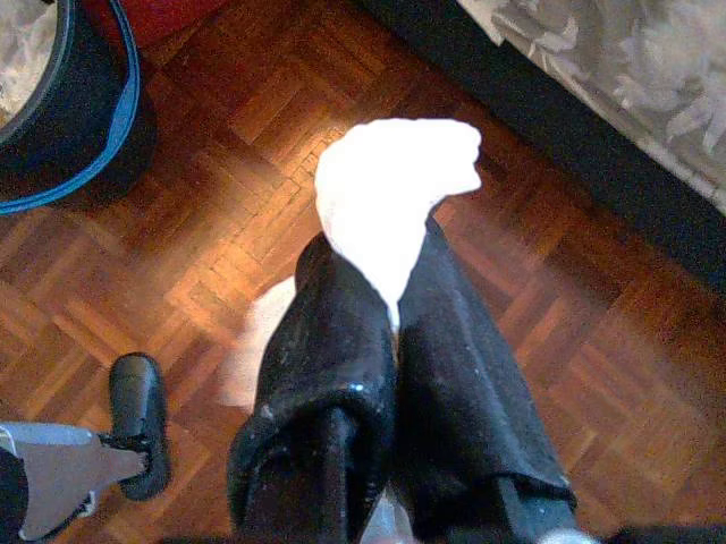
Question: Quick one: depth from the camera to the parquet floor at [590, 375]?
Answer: approximately 27.6 inches

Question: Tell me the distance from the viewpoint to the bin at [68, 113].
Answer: approximately 17.2 inches

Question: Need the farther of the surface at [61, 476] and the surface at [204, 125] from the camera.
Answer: the surface at [204, 125]

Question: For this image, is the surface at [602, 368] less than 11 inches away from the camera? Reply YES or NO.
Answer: NO

